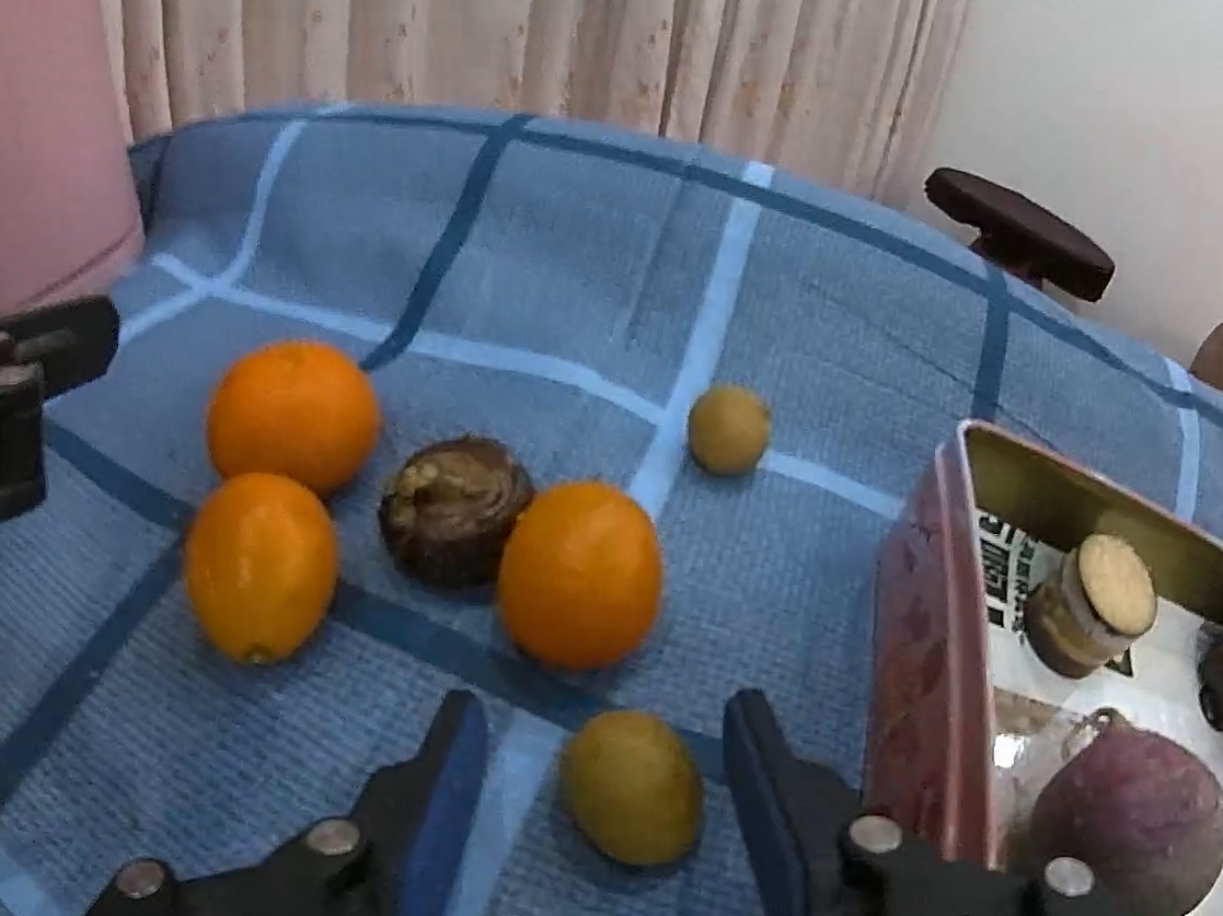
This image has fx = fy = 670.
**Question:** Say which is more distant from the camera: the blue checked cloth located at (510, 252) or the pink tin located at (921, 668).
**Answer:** The blue checked cloth

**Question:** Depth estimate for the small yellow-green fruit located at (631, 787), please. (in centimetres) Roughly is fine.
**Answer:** 11 cm

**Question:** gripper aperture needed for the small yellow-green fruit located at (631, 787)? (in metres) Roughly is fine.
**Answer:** 0.03 m

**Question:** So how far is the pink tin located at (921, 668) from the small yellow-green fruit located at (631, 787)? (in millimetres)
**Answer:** 67 mm

